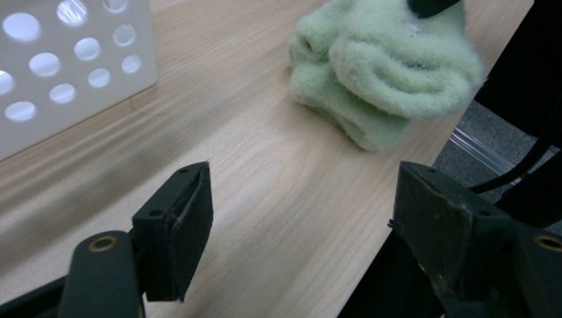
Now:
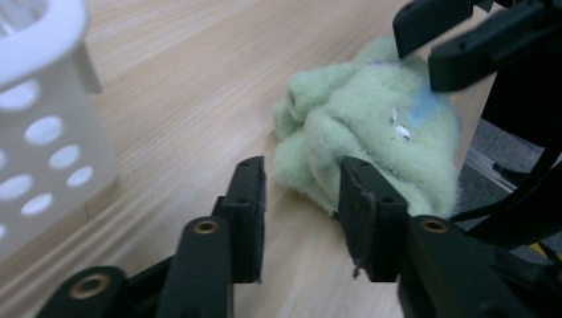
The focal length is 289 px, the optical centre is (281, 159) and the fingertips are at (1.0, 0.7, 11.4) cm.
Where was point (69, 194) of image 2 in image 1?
[122, 79]
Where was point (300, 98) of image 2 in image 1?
[314, 39]
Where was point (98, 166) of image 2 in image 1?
[145, 61]
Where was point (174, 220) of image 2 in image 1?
[200, 120]
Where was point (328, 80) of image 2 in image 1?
[329, 16]
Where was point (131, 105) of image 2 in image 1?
[169, 33]
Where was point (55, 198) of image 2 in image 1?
[111, 77]
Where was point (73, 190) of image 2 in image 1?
[126, 76]
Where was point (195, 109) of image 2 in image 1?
[223, 41]
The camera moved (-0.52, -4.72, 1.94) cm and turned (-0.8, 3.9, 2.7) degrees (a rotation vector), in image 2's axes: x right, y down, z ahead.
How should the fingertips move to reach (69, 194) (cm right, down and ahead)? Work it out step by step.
Match in image 1: (122, 79)
Lens distortion: small
Without the rotation = (122, 79) rotated by (0.8, -3.9, -2.7) degrees = (91, 80)
Parallax in y = 80 − 194 = -114 px
Pixels from centre = 80 − 159 = -79 px
Depth = (focal length × move down − pixels from centre × move ahead) ÷ parallax = (289 × (-4.72) − (-79) × 1.94) ÷ (-114) = (-1364.08 − (-153.26)) ÷ (-114) = -1210.82 ÷ (-114) = 10.6 cm
Right of the camera = (x − centre x) × depth ÷ focal length = (69 − 281) × 10.6 ÷ 289 = -7.8 cm
Down from the camera = (y − centre y) × depth ÷ focal length = (194 − 159) × 10.6 ÷ 289 = 1.3 cm
From the fingertips = (right, down, depth) − fingertips = (-7.8, 1.3, 10.6) − (1.0, 0.7, 11.4) = (-8.8, 0.6, -0.8) cm
Would closing now pinch that exact spot? no
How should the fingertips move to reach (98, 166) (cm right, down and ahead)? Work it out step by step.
Match in image 1: (145, 61)
Lens distortion: small
Without the rotation = (145, 61) rotated by (0.8, -3.9, -2.7) degrees = (115, 60)
Parallax in y = 60 − 166 = -106 px
Pixels from centre = 60 − 159 = -99 px
Depth = (focal length × move down − pixels from centre × move ahead) ÷ parallax = (289 × (-4.72) − (-99) × 1.94) ÷ (-106) = (-1364.08 − (-192.06)) ÷ (-106) = -1172.02 ÷ (-106) = 11.1 cm
Right of the camera = (x − centre x) × depth ÷ focal length = (98 − 281) × 11.1 ÷ 289 = -7.0 cm
Down from the camera = (y − centre y) × depth ÷ focal length = (166 − 159) × 11.1 ÷ 289 = 0.3 cm
From the fingertips = (right, down, depth) − fingertips = (-7.0, 0.3, 11.1) − (1.0, 0.7, 11.4) = (-8.0, -0.4, -0.3) cm
Would closing now pinch that exact spot? no
